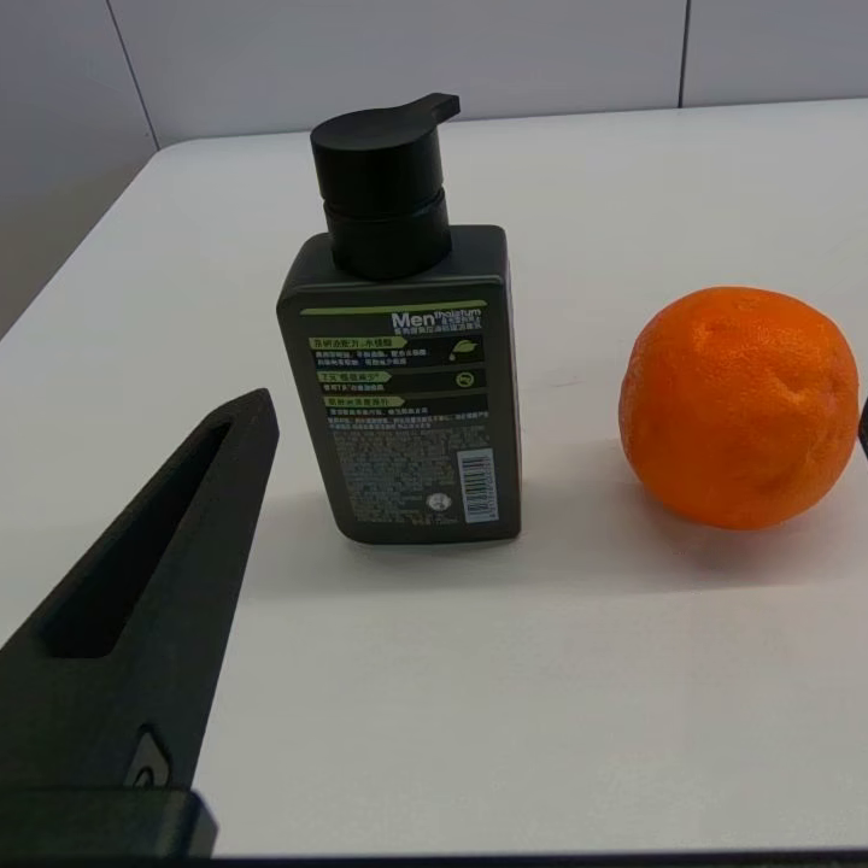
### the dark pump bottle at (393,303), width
In reality, the dark pump bottle at (393,303) is 0.06 meters wide.

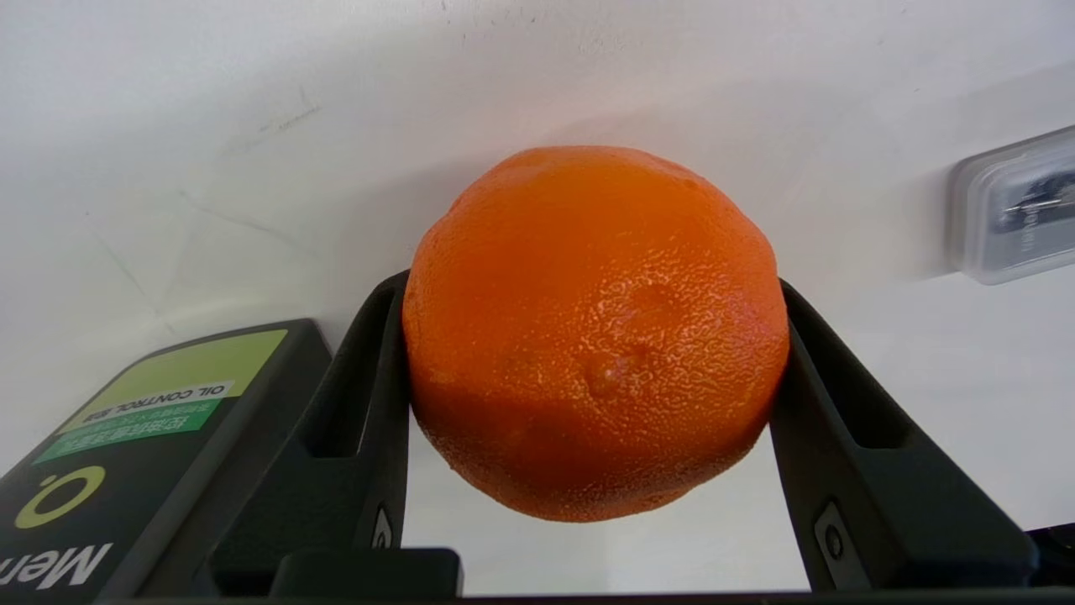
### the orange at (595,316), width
In reality, the orange at (595,316) is 0.06 meters wide.

